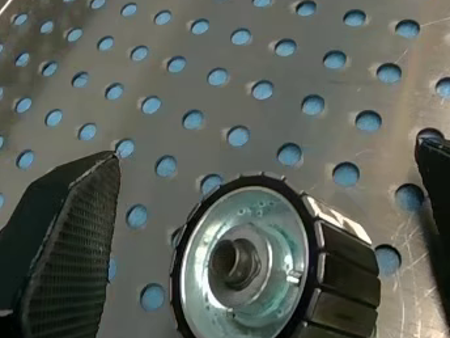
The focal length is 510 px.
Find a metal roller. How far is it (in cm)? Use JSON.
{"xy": [276, 283], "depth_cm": 9.2}
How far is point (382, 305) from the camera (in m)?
0.108
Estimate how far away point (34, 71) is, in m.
0.186
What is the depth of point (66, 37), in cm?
19.2
